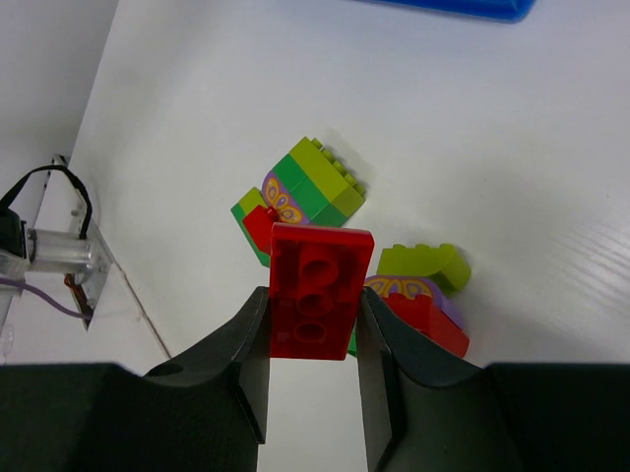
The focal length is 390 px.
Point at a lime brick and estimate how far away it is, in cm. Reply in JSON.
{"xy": [340, 187], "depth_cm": 27.3}
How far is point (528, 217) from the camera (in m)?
0.221
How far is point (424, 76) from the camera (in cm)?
27.4
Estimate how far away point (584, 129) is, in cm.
20.8
